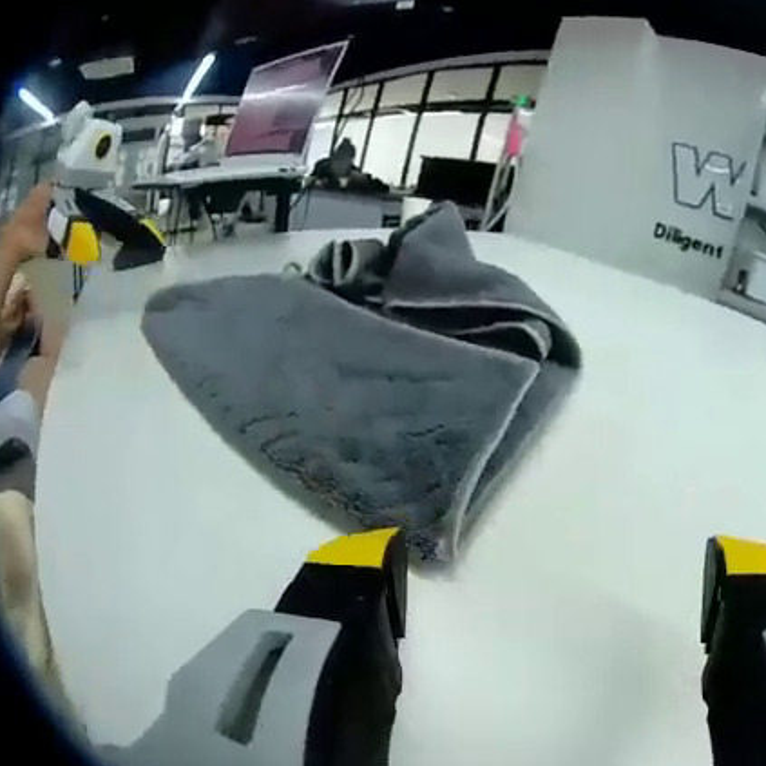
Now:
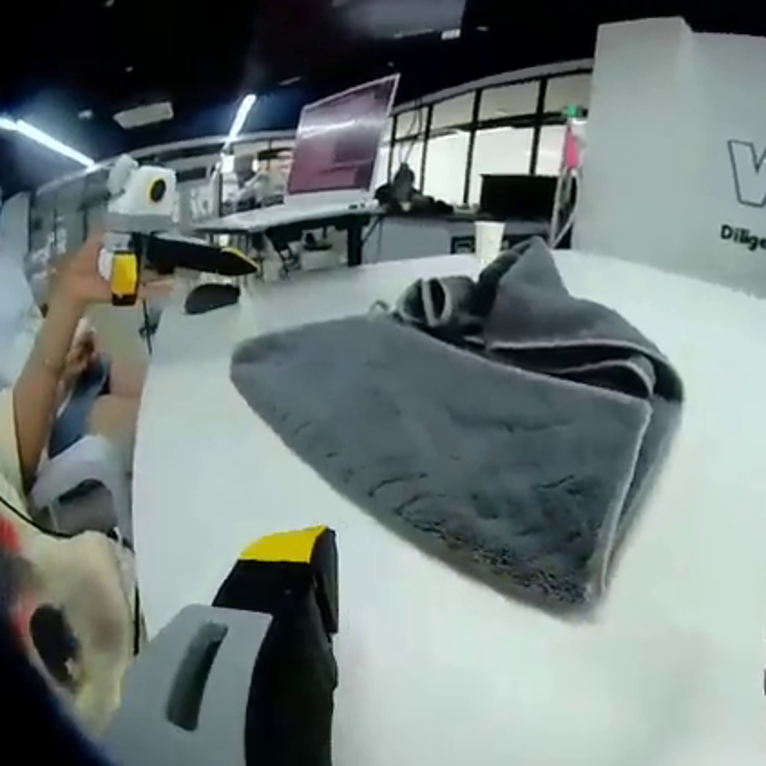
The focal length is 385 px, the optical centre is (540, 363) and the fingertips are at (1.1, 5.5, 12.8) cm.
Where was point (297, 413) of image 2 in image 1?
[194, 358]
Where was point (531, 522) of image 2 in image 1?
[393, 469]
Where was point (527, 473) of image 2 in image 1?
[399, 421]
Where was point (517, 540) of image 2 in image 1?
[374, 486]
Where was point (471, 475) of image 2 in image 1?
[345, 424]
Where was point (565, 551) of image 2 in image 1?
[422, 502]
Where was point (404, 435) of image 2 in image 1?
[288, 382]
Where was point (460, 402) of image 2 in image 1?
[349, 355]
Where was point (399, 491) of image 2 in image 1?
[267, 429]
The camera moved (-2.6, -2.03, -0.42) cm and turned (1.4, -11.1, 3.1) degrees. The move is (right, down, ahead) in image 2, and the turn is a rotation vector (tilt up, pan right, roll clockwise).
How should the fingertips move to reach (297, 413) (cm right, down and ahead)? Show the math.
In image 1: (194, 358)
Lens distortion: too large to triangulate
Depth by eye: about 21.9 cm
Right of the camera: about -16.3 cm
Down from the camera: about 3.4 cm
From the fingertips = (right, down, depth) - fingertips = (-16.3, 3.4, 21.9) - (1.1, 5.5, 12.8) = (-17.4, -2.1, 9.1) cm
Between the fingers? no
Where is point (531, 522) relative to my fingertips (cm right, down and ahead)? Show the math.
In image 1: (393, 469)
Lens distortion: too large to triangulate
Depth by eye: about 15.9 cm
Right of the camera: about -0.4 cm
Down from the camera: about 7.0 cm
From the fingertips = (right, down, depth) - fingertips = (-0.4, 7.0, 15.9) - (1.1, 5.5, 12.8) = (-1.5, 1.5, 3.1) cm
Between the fingers? no
